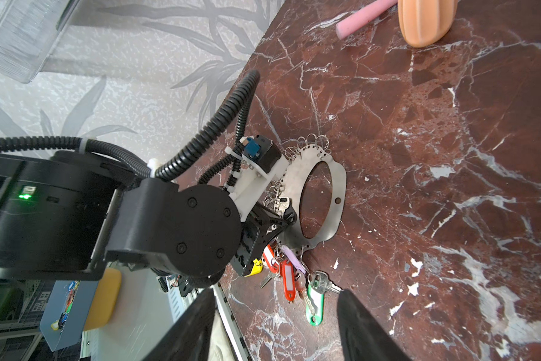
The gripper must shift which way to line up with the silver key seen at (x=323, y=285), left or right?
Right.
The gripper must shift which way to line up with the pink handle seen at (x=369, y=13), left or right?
Right.
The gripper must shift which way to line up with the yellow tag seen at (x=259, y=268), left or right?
Left.
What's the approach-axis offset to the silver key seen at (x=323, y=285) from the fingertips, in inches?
About 4.6in.
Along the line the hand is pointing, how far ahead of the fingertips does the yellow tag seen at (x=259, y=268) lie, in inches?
About 6.8in.
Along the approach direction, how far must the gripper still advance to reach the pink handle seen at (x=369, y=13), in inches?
About 14.2in.
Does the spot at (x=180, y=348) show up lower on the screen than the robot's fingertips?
Yes.
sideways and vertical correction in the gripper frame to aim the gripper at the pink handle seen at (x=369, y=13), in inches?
Right 6.6in, up 6.7in.
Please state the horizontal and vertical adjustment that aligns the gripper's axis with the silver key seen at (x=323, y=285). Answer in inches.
Right 2.7in, down 5.6in.
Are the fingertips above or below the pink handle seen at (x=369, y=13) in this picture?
Below.
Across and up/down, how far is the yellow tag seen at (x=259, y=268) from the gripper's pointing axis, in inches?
Left 0.7in, down 7.0in.
